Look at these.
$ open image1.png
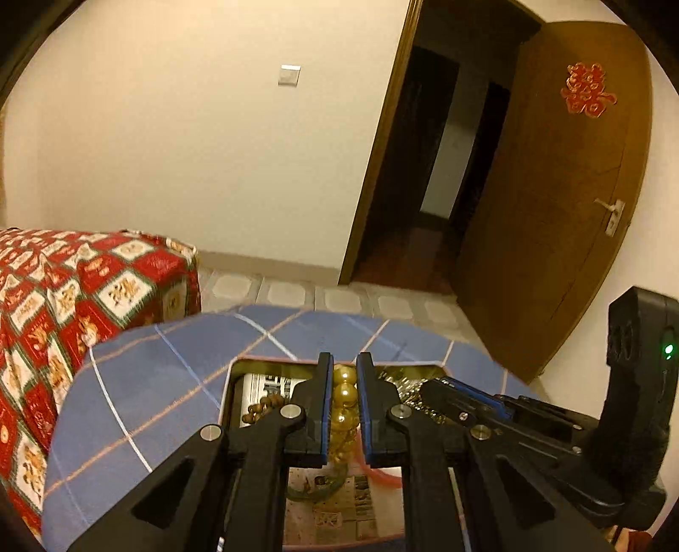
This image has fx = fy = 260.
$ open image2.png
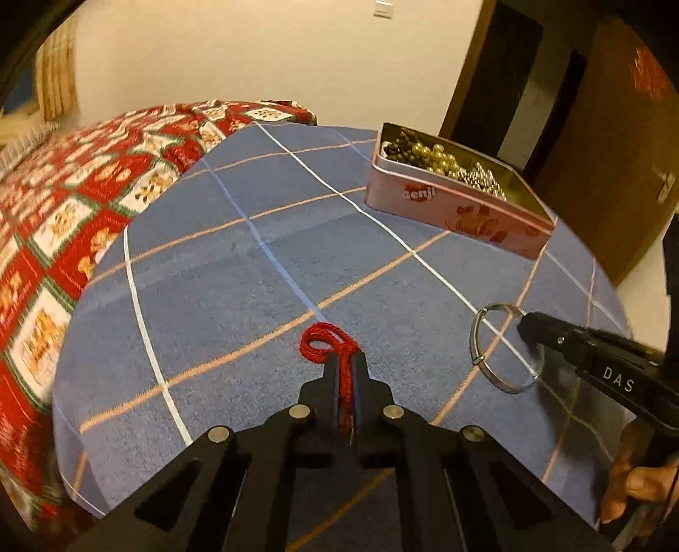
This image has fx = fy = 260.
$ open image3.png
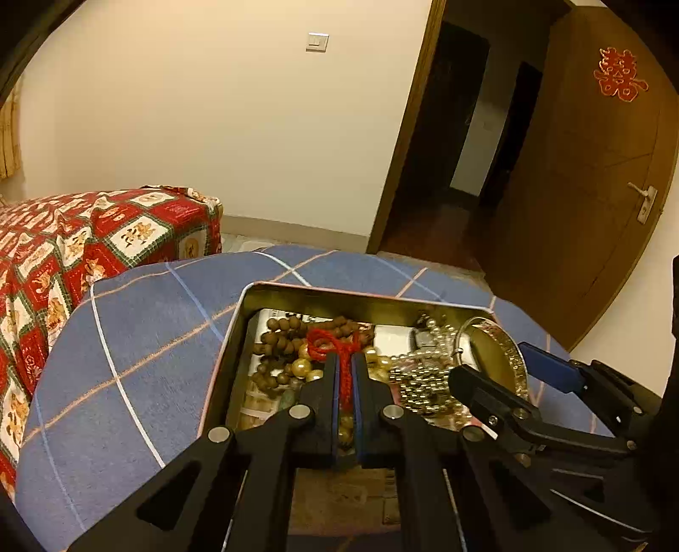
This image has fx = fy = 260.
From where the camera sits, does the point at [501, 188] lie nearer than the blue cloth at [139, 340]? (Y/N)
N.
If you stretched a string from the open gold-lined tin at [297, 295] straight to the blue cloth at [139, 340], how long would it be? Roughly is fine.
0.13 m.
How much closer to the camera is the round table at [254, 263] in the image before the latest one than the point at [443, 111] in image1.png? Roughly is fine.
2.04 m.
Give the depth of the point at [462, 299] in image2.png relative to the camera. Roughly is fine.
0.17 m.
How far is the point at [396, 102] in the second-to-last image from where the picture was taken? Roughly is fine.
1.06 m.
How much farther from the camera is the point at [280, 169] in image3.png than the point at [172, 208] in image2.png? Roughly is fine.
0.96 m.
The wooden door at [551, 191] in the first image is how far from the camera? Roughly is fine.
0.86 m.
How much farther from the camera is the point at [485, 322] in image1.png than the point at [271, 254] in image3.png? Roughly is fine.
1.05 m.
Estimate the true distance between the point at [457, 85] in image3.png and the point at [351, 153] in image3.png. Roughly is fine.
2.04 m.
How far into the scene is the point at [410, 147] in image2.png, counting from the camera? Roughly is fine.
0.26 m.
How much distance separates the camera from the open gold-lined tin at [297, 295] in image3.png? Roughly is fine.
0.18 m.
